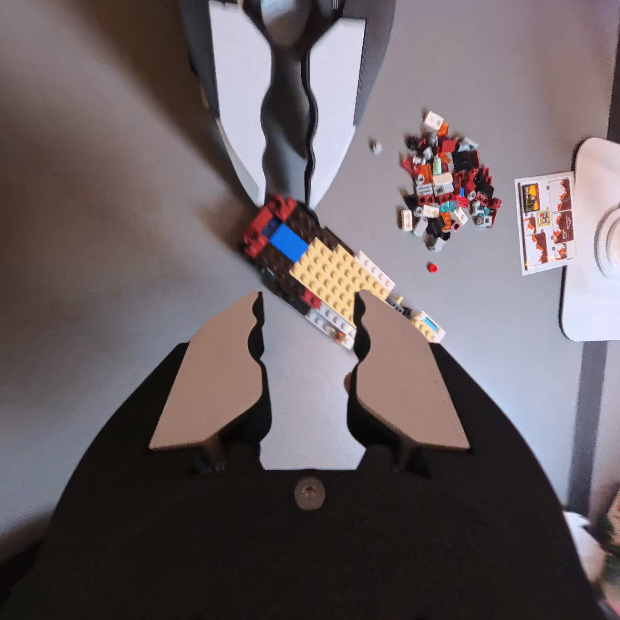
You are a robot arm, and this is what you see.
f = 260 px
- Assess if the printed sheet at x=544, y=222 is at a larger distance from the camera than the model at x=335, y=272.
= yes
- How far off is the spot at pixel x=474, y=285 from whoever took this picture? [centimetres] Just the number.
= 25.5
- What distance is the spot at pixel x=457, y=532 from the camera at? [centimetres] Just the number.
= 4.4
- Given 20 cm, is the spot at pixel x=166, y=409 nearer the camera than that?
= yes
